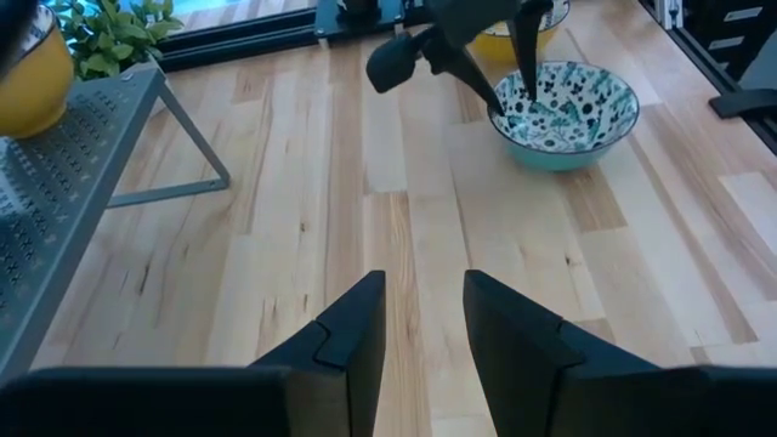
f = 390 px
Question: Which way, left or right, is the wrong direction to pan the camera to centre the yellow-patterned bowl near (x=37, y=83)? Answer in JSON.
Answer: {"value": "right"}

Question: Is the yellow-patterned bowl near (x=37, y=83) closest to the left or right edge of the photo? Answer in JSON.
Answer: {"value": "left"}

